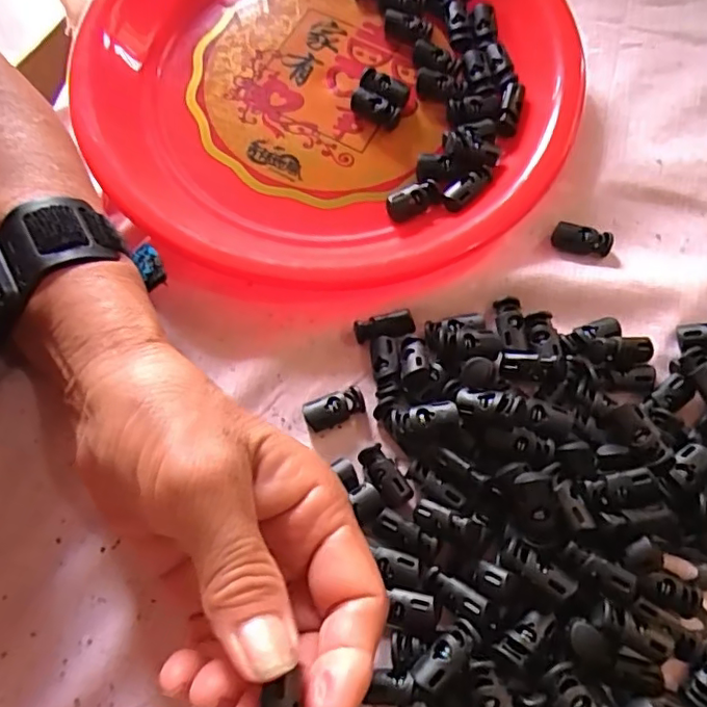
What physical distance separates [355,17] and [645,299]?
22.5 centimetres

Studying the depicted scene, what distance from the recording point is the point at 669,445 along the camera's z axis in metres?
0.240

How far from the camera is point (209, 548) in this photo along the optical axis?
0.576 ft

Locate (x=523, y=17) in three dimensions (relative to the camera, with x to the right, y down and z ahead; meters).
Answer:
(0.095, -0.187, 0.333)

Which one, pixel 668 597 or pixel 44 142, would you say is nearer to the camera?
pixel 668 597

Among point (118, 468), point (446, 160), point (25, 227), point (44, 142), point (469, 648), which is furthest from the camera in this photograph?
point (446, 160)

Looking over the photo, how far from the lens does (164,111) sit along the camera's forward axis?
32.2 cm

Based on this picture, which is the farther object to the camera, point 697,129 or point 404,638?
point 697,129

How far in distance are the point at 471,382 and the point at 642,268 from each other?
112 mm

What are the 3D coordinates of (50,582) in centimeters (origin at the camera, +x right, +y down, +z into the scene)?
(-12.5, 9.4, 24.6)

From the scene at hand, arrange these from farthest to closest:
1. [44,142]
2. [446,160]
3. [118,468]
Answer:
[446,160]
[44,142]
[118,468]

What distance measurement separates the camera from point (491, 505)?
241mm

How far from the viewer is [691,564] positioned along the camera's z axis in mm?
234

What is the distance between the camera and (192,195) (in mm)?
309

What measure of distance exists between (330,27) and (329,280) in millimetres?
167

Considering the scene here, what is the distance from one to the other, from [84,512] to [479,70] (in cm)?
29.7

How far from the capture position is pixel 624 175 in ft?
1.003

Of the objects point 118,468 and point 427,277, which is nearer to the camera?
point 118,468

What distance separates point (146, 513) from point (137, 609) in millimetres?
76

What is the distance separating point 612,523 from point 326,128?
0.236 metres

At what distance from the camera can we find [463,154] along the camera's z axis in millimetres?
302

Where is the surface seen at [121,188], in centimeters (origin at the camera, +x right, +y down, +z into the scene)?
(-11.2, -8.0, 28.9)

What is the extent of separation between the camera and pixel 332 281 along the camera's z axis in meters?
0.273
